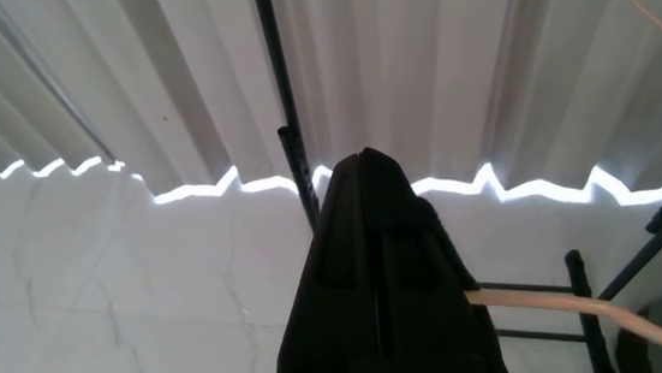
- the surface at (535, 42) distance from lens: 968 millimetres
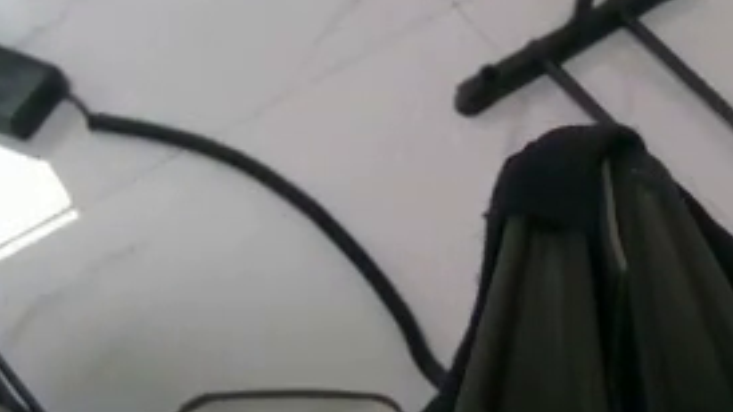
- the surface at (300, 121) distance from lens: 1135 millimetres
